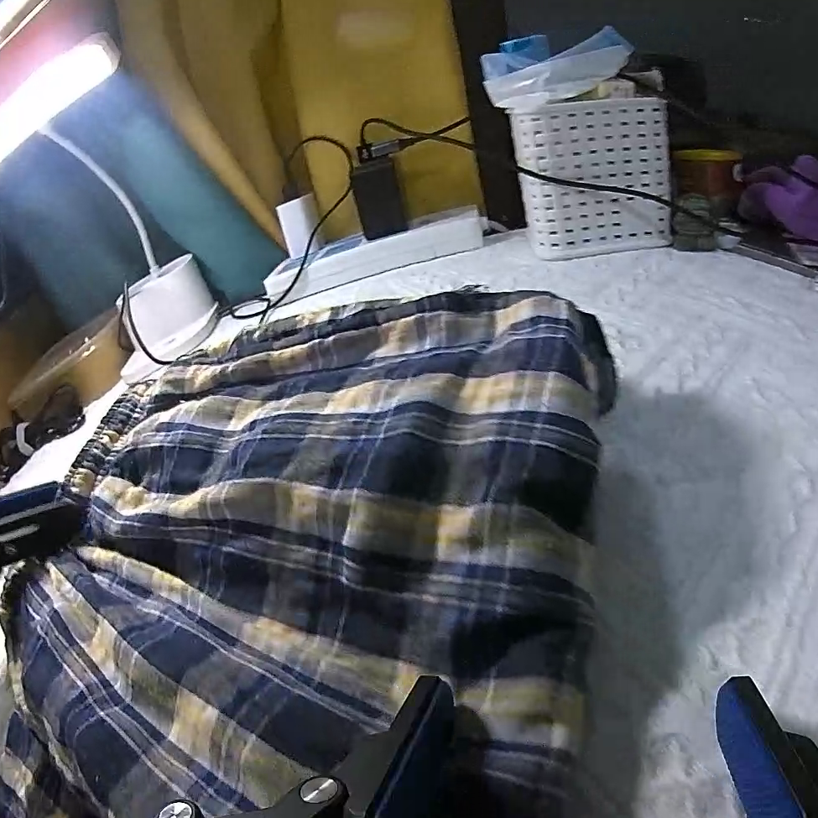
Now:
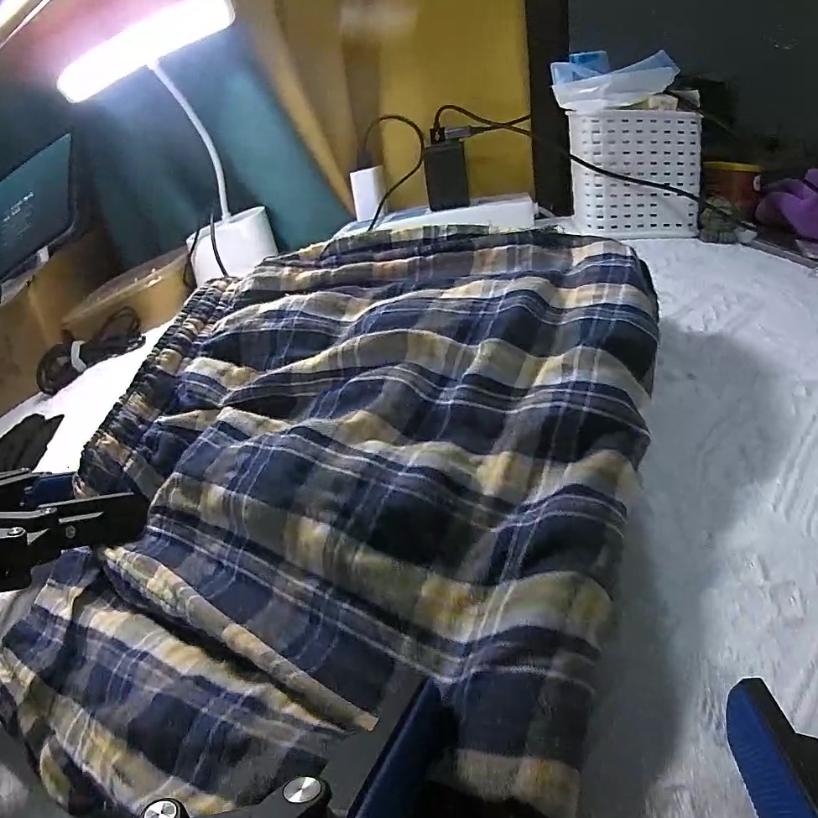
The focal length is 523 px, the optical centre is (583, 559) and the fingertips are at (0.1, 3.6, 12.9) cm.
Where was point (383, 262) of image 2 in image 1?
[281, 350]
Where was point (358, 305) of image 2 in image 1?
[246, 410]
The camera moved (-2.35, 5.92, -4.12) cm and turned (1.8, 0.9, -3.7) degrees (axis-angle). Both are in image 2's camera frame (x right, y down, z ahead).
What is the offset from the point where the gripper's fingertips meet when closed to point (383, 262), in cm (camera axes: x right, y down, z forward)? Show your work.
Same point in image 1: (281, 350)
Lens distortion: too large to triangulate
Estimated depth: about 19.5 cm
Right of the camera: about -9.0 cm
Down from the camera: about -13.4 cm
Offset = (right, down, depth) - fingertips = (-9.0, -13.4, 19.5) - (0.1, 3.6, 12.9) = (-9.1, -17.0, 6.6) cm
Between the fingers? no
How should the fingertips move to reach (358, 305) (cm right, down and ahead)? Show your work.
Same point in image 1: (246, 410)
Lens distortion: too large to triangulate
Estimated depth: about 18.4 cm
Right of the camera: about -9.4 cm
Down from the camera: about -10.5 cm
Offset = (right, down, depth) - fingertips = (-9.4, -10.5, 18.4) - (0.1, 3.6, 12.9) = (-9.5, -14.1, 5.5) cm
Between the fingers? no
